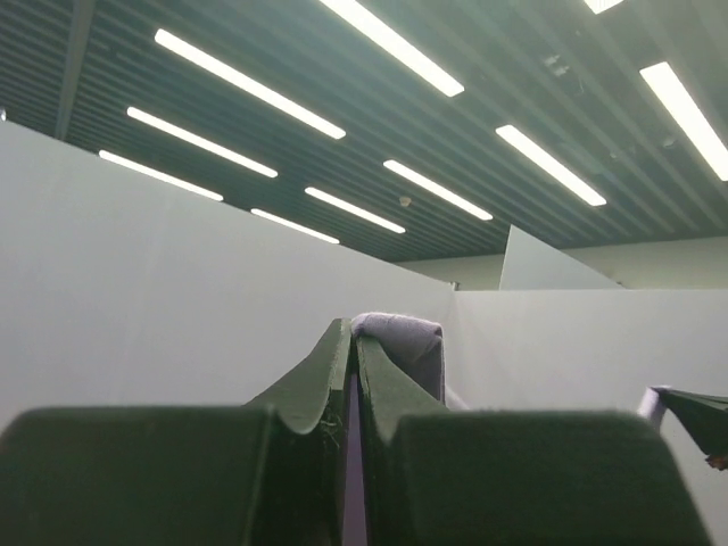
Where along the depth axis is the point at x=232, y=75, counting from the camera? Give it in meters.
2.636
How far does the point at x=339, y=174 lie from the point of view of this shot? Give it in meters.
3.680
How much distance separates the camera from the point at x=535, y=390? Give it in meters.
1.042
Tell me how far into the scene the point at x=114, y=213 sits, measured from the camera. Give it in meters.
0.832
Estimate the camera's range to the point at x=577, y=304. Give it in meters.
1.017
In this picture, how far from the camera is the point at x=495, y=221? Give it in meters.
4.025
